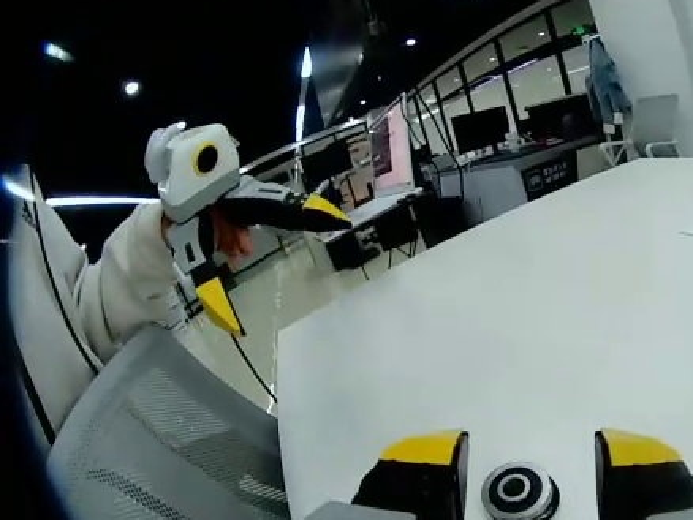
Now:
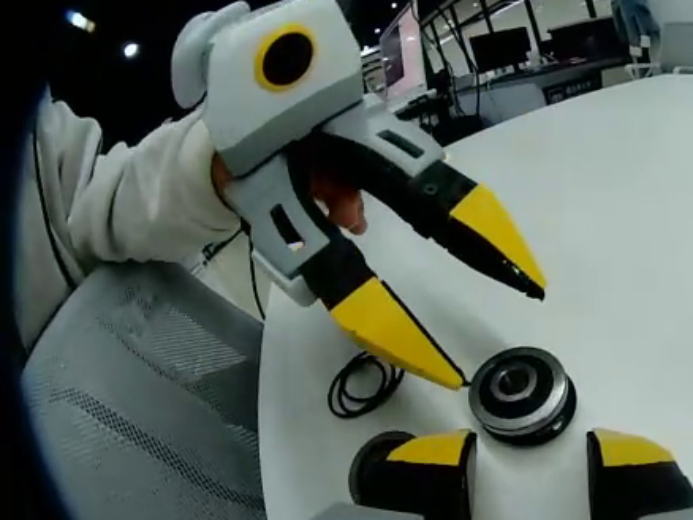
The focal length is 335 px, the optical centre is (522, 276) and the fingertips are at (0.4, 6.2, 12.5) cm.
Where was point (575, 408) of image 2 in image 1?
[558, 502]
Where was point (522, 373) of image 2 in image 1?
[519, 481]
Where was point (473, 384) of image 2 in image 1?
[484, 487]
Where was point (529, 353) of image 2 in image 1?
[524, 466]
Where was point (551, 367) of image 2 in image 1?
[540, 477]
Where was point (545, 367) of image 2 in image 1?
[535, 477]
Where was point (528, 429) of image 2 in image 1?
[525, 519]
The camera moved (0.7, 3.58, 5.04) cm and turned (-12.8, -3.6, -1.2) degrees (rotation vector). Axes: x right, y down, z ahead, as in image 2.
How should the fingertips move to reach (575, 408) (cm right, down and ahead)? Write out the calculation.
Match in image 1: (558, 502)
Lens distortion: too large to triangulate
Depth ≈ 13.1 cm
Right of the camera ≈ 2.2 cm
Down from the camera ≈ 5.5 cm
Offset = (right, down, depth) − fingertips = (2.2, 5.5, 13.1) − (0.4, 6.2, 12.5) = (1.8, -0.7, 0.6) cm
Is that point where the fingertips would close? maybe
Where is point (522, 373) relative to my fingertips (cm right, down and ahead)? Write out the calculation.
Match in image 1: (519, 481)
Lens distortion: too large to triangulate
Depth ≈ 13.2 cm
Right of the camera ≈ 0.0 cm
Down from the camera ≈ 4.0 cm
Offset = (right, down, depth) − fingertips = (0.0, 4.0, 13.2) − (0.4, 6.2, 12.5) = (-0.4, -2.2, 0.7) cm
Is that point where the fingertips would close? no
